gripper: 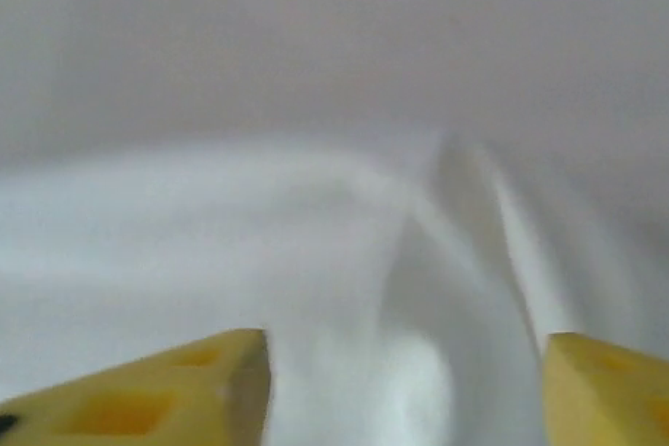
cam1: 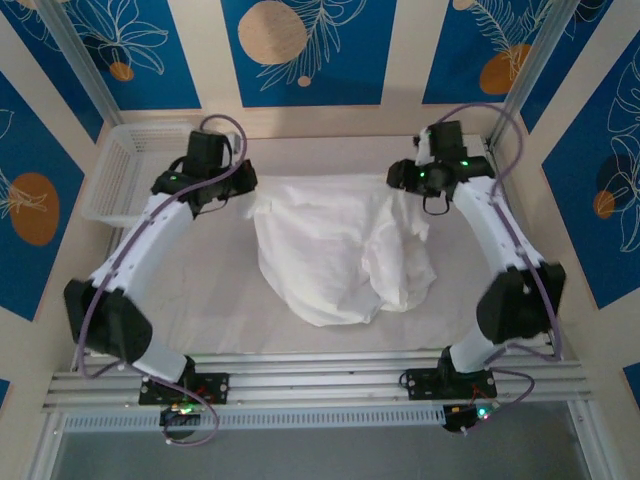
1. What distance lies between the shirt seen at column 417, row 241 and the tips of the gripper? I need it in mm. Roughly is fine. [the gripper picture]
227 millimeters
